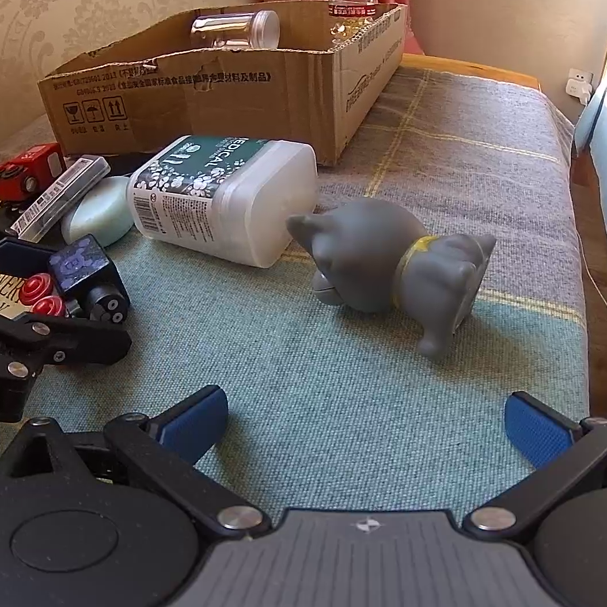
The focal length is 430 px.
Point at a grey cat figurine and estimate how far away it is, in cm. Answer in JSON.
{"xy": [376, 259], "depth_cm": 15.3}
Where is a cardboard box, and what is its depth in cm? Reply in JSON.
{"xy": [140, 93], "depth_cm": 23.4}
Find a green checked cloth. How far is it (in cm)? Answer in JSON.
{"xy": [341, 417], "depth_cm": 15.0}
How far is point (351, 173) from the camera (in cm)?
26.0
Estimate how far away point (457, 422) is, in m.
0.149
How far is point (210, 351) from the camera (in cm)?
16.8
